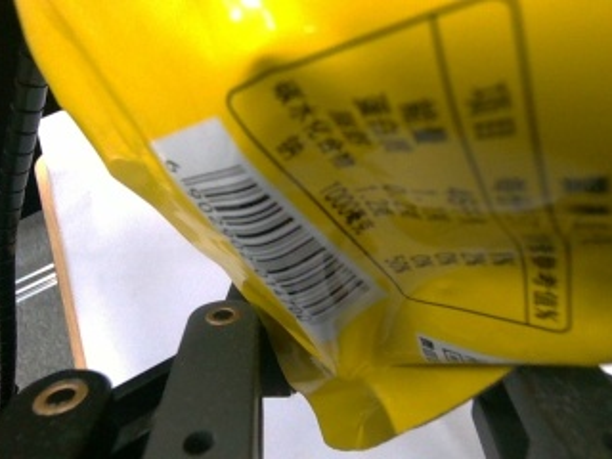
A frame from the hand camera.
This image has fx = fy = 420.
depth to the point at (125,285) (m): 0.209
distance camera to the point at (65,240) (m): 0.238
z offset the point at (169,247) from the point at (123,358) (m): 0.040
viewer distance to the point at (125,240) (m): 0.230
